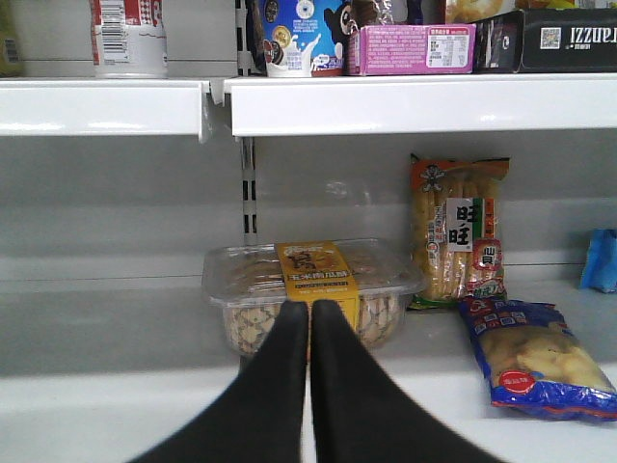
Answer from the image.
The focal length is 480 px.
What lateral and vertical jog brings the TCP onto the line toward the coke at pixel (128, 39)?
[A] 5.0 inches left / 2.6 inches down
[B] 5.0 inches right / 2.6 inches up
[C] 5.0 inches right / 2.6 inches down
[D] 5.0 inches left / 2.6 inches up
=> [D] 5.0 inches left / 2.6 inches up
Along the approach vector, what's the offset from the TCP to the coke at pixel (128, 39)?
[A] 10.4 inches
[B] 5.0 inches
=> [A] 10.4 inches
